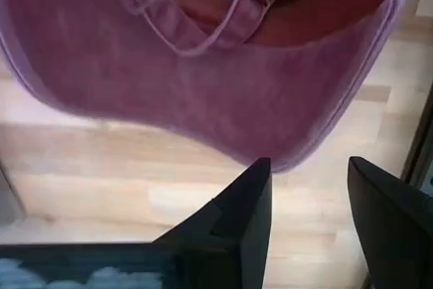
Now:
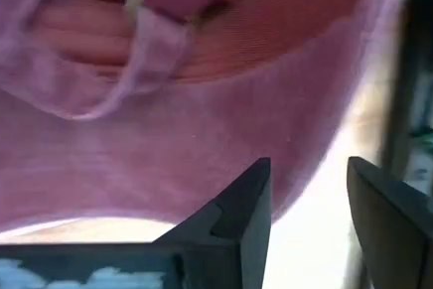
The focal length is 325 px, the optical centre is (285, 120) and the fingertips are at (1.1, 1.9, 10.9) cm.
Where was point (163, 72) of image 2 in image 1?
[242, 36]
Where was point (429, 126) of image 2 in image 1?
out of view
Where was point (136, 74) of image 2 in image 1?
[222, 31]
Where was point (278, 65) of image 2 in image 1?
[318, 46]
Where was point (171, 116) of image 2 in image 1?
[241, 71]
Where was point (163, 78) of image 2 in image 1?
[241, 41]
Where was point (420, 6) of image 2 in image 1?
out of view
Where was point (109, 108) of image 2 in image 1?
[200, 52]
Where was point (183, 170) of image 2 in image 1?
[238, 111]
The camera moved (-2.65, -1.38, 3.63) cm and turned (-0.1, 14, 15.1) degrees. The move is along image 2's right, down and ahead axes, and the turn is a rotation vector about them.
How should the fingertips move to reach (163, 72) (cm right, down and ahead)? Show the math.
Same point in image 1: (242, 36)
Lens distortion: small
With the camera's turn undone = (242, 36) rotated by (0.1, -14, -15.1) degrees = (135, 55)
Disparity in x = 135 - 163 = -28 px
Pixels from centre = 135 - 285 = -150 px
Depth = (focal length * move right - pixels from centre * move ahead) / disparity = (325 * (-2.65) - (-150) * 3.63) / (-28) = (-861.25 - (-544.5)) / (-28) = -316.75 / (-28) = 11.3 cm
Right of the camera = (x - centre x) * depth / focal length = (163 - 285) * 11.3 / 325 = -4.2 cm
Down from the camera = (y - centre y) * depth / focal length = (72 - 120) * 11.3 / 325 = -1.7 cm
From the fingertips = (right, down, depth) - fingertips = (-4.2, -1.7, 11.3) - (1.1, 1.9, 10.9) = (-5.3, -3.6, 0.4) cm
Between the fingers? no
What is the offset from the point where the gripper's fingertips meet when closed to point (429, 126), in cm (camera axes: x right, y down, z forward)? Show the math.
Same point in image 1: out of view, so can't triangulate
Depth by eye ≈ 18.0 cm
Right of the camera = (x - centre x) * depth / focal length = (429 - 285) * 18.0 / 325 = 8.0 cm
Down from the camera = (y - centre y) * depth / focal length = (126 - 120) * 18.0 / 325 = 0.3 cm
From the fingertips = (right, down, depth) - fingertips = (8.0, 0.3, 18.0) - (1.1, 1.9, 10.9) = (6.9, -1.6, 7.1) cm
Between the fingers? no
